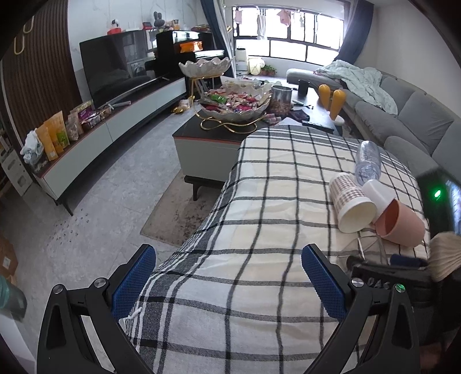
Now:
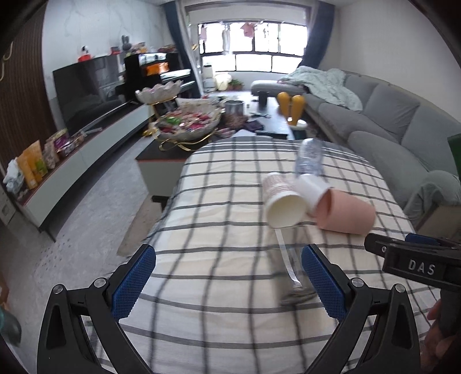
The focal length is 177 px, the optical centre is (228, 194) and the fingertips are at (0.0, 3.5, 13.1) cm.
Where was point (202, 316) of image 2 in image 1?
[277, 328]
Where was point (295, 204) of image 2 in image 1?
[369, 211]
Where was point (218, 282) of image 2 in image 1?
[292, 289]
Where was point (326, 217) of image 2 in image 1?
[388, 227]
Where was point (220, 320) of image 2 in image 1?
[295, 331]
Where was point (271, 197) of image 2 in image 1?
[347, 201]
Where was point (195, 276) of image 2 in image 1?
[267, 282]
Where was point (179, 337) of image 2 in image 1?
[255, 354]
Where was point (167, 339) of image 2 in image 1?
[243, 358]
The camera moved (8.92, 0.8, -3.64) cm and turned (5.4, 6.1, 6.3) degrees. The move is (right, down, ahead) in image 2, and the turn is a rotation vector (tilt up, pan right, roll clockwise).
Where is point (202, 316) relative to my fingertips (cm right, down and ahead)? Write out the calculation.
In image 1: (277, 328)
Lens distortion: too large to triangulate
Depth by eye ≈ 18.2 cm
Right of the camera ≈ -3.2 cm
Down from the camera ≈ 15.2 cm
From the fingertips = (right, down, depth) - fingertips = (-3.2, 15.2, 18.2) - (0.0, 3.5, 13.1) = (-3.2, 11.7, 5.1) cm
If I closed now, would that point be between the fingertips? no
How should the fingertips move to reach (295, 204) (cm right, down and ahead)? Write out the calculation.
In image 1: (369, 211)
Lens distortion: too large to triangulate
Depth by eye ≈ 26.8 cm
Right of the camera ≈ 10.6 cm
Down from the camera ≈ 1.5 cm
From the fingertips = (right, down, depth) - fingertips = (10.6, 1.5, 26.8) - (0.0, 3.5, 13.1) = (10.6, -2.0, 13.7) cm
If I closed now, would that point be between the fingertips? no
